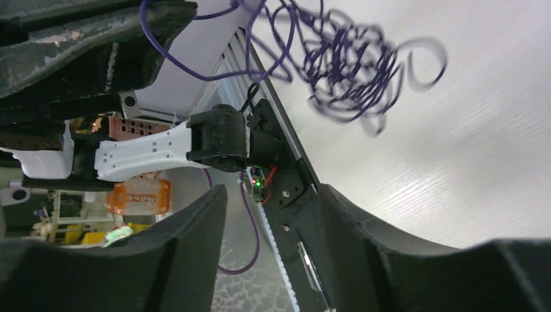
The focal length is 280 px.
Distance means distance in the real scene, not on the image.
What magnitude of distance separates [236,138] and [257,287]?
10.64 inches

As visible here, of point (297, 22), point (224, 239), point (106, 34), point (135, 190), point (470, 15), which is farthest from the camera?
point (135, 190)

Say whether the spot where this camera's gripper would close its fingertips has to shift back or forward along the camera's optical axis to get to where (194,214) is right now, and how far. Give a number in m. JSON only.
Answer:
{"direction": "back", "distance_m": 0.050}

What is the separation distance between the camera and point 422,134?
1.007 feet

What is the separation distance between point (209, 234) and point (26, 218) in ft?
15.655

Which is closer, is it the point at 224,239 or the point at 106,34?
the point at 106,34

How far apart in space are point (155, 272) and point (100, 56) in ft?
0.377

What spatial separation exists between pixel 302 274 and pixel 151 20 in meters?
0.388

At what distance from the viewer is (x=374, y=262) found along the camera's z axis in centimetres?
6.8

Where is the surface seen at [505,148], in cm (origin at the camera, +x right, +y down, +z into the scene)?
(20.9, -0.8, 25.2)

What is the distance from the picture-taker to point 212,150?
371 mm

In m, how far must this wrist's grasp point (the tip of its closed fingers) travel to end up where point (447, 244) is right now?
0.228

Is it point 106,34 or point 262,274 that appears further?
point 262,274

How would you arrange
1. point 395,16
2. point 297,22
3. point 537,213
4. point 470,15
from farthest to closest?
point 297,22, point 395,16, point 470,15, point 537,213

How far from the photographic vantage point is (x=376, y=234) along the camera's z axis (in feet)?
0.267

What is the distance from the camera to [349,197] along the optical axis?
36.8 centimetres

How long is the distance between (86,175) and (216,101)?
31.3 centimetres

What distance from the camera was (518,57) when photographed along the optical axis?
251 mm

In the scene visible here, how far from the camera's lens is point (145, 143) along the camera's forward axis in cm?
42.0

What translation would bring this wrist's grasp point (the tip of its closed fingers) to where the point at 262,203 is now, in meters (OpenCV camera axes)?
(-0.019, 0.063, 0.335)

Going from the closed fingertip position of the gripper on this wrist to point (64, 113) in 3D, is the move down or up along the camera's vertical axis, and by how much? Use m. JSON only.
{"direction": "up", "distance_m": 0.042}

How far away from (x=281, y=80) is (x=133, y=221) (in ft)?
11.033

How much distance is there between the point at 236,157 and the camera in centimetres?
38.1

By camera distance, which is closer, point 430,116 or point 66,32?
point 66,32

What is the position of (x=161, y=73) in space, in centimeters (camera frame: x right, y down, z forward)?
(-26.1, -19.5, 64.9)

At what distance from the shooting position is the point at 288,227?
0.436m

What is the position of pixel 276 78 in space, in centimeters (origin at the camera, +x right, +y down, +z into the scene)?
(0.4, -14.2, 50.6)
